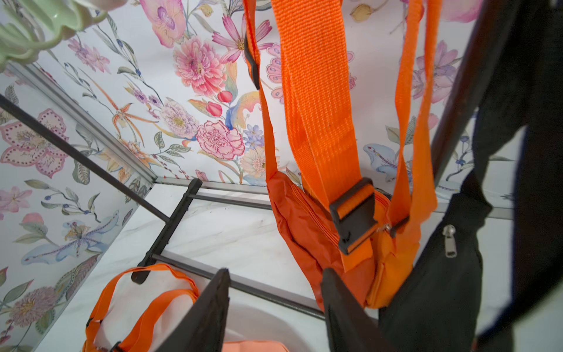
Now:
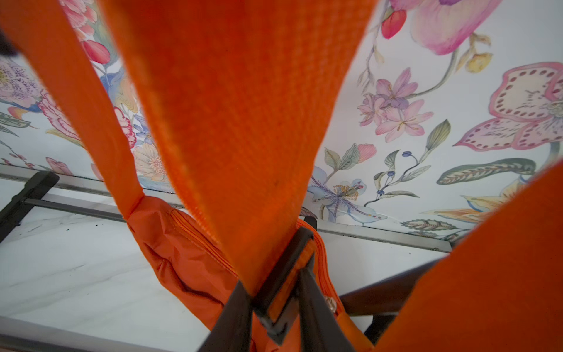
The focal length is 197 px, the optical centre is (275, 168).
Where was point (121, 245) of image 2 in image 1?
[240, 221]
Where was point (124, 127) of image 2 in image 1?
[238, 140]
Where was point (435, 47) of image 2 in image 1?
[460, 18]
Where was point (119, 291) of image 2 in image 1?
[242, 248]
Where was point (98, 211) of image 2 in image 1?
[226, 199]
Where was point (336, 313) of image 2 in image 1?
[390, 230]
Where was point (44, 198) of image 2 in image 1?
[197, 194]
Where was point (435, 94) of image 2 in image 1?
hidden
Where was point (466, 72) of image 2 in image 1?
hidden
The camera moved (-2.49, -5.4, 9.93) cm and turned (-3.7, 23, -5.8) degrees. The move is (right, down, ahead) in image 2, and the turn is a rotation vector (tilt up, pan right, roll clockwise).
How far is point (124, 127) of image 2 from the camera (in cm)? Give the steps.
Match in image 1: (238, 140)
Lens distortion: small
With the camera's turn undone = (238, 140) rotated by (3.7, -23, 5.8) degrees = (148, 112)
Disparity in x = 148 - 124 = 24 px
Pixels from centre = 148 - 275 = -127 px
Depth = (focal length * move right - pixels from centre * move ahead) / disparity = (197 * (-2.49) - (-127) * 9.93) / 24 = (-490.53 - (-1261.11)) / 24 = 770.58 / 24 = 32.1 cm
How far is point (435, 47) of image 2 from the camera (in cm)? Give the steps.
Match in image 1: (460, 18)
Lens distortion: small, but non-square pixels can throw off triangulation
Depth: about 18.8 cm
